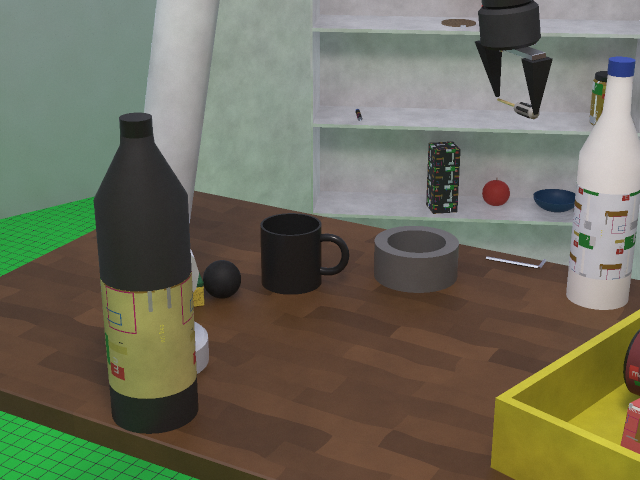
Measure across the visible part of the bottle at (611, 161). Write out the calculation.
Physical size ≈ 30.6 cm
Edges: (597, 309), (621, 57)
Size in pixels = √((621 − 597)² + (309 − 57)²) = 253 px
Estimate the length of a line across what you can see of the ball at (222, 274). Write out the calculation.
Physical size ≈ 4.6 cm
Edges: (222, 260), (222, 297)
Size in pixels = 297 − 260 = 37 px
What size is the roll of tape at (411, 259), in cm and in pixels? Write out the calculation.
Physical size ≈ 10.5 cm
Edges: (374, 259), (457, 259)
Size in pixels = 457 − 374 = 83 px
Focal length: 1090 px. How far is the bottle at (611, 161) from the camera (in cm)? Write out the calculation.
Depth = focal length × physical size / size in pixels = 1090 × 30.6 / 253 = 131.8 cm
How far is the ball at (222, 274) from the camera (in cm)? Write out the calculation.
Depth = focal length × physical size / size in pixels = 1090 × 4.6 / 37 = 135.5 cm
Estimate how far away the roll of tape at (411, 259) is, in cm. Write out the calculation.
Depth = focal length × physical size / size in pixels = 1090 × 10.5 / 83 = 137.9 cm
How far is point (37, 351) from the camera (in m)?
1.237
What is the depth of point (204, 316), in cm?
131.9
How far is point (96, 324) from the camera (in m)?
1.300
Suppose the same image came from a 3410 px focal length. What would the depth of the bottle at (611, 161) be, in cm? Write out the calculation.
Depth = focal length × physical size / size in pixels = 3410 × 30.6 / 253 = 412.4 cm
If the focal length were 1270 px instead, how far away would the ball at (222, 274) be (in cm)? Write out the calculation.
Depth = focal length × physical size / size in pixels = 1270 × 4.6 / 37 = 157.9 cm
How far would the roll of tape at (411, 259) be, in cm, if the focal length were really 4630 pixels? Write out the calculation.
Depth = focal length × physical size / size in pixels = 4630 × 10.5 / 83 = 585.7 cm
